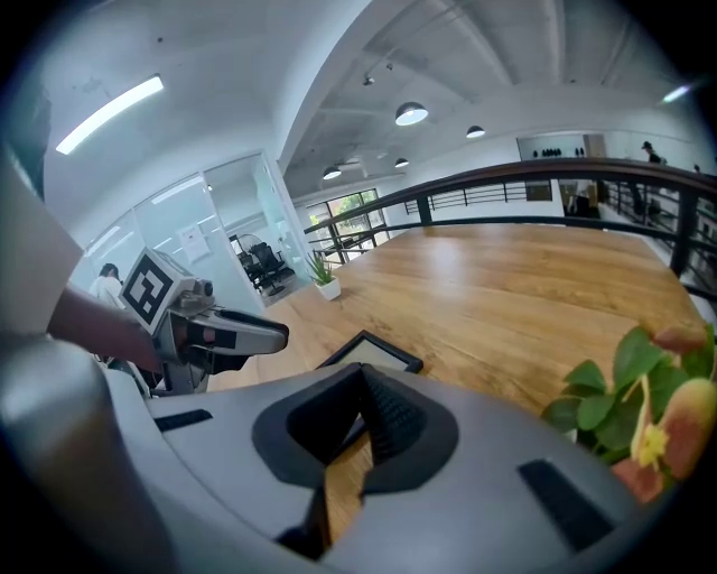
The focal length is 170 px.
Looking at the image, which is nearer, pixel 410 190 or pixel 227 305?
pixel 410 190

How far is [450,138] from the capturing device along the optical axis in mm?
3780

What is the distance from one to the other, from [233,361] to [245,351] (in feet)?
0.194

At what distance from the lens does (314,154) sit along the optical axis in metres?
3.886

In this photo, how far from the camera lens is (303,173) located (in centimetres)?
410.2

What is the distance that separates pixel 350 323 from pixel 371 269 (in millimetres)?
249

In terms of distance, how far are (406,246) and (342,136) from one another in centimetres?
471.2

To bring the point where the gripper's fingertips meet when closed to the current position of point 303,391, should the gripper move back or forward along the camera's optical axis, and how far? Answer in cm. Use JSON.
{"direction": "back", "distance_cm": 3.7}

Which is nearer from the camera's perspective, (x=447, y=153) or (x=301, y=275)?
(x=301, y=275)

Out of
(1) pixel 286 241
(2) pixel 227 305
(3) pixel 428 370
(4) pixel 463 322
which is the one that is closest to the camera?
(3) pixel 428 370

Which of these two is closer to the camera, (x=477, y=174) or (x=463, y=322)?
(x=463, y=322)

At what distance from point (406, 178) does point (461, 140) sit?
2494 mm

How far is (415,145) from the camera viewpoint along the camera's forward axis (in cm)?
454.3

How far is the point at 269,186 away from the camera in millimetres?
2272

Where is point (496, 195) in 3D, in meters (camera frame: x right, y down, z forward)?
(3.944, -2.521, 3.811)

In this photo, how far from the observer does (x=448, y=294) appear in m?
0.295

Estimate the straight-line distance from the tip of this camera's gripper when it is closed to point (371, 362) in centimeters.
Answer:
11.9

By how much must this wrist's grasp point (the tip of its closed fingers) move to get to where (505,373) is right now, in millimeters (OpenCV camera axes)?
(164, 46, 30)

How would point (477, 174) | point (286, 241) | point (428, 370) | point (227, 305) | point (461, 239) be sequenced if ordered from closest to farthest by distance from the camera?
point (428, 370) < point (461, 239) < point (477, 174) < point (227, 305) < point (286, 241)

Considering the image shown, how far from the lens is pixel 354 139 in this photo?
3867 millimetres

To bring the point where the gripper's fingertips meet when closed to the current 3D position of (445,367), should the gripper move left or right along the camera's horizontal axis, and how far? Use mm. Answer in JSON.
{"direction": "right", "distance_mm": 107}

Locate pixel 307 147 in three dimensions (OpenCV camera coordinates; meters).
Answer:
(-1.361, -3.442, 3.537)

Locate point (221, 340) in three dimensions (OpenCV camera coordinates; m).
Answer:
(-0.139, 0.058, 0.135)

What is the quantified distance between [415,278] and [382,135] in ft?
18.216

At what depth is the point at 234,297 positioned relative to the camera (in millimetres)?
2077

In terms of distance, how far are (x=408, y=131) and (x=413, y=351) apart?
6041 mm

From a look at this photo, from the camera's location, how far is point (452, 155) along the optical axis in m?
4.210
